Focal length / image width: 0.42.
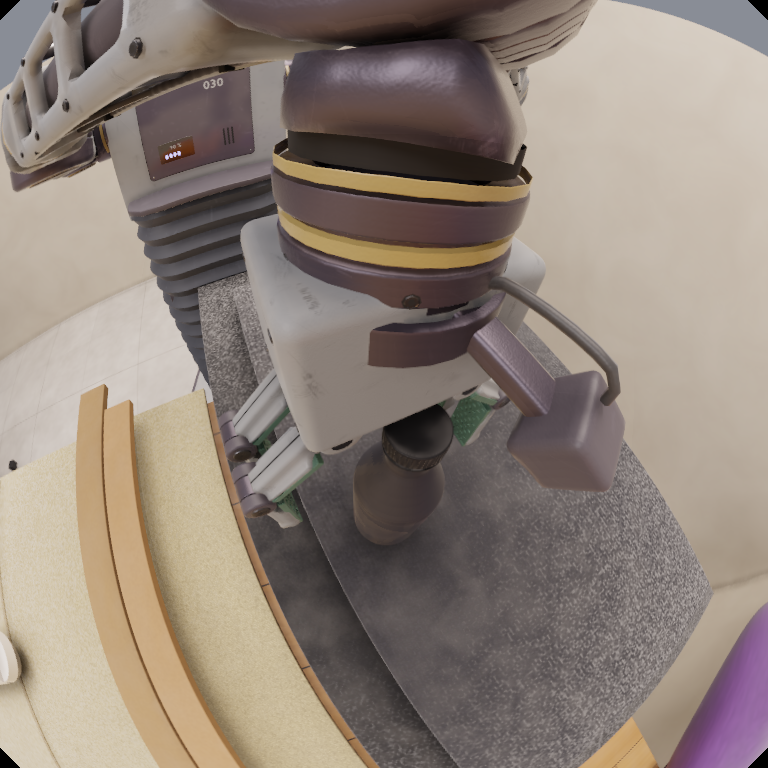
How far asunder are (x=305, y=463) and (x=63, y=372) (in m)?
2.420

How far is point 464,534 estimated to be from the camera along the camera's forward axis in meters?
0.277

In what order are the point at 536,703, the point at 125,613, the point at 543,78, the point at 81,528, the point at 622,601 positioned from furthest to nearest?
1. the point at 543,78
2. the point at 81,528
3. the point at 125,613
4. the point at 622,601
5. the point at 536,703

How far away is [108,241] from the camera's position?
1486mm

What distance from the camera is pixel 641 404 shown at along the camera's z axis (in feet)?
3.681

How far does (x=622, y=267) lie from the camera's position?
1.010 metres

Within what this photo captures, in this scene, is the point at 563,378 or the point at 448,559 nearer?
the point at 563,378

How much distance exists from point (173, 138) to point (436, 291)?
0.642 m

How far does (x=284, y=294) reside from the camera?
61 millimetres

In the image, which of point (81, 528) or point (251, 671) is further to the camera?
point (81, 528)

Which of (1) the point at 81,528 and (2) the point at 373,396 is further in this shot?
(1) the point at 81,528

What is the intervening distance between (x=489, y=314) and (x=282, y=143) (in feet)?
0.226

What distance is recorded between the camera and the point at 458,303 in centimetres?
6.7

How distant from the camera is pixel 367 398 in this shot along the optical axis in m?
0.088

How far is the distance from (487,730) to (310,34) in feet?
1.316

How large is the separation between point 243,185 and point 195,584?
0.622m

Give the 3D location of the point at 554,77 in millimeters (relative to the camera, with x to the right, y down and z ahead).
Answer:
(753, -1353, 788)

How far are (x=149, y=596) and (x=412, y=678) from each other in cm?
32.8

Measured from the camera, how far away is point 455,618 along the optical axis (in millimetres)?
228

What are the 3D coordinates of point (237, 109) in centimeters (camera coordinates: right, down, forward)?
(-26.3, -49.4, 37.9)

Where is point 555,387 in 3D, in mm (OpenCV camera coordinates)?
(44, 1, 74)

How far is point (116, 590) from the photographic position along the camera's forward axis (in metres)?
0.267

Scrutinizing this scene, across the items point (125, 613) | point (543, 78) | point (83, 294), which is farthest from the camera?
point (83, 294)
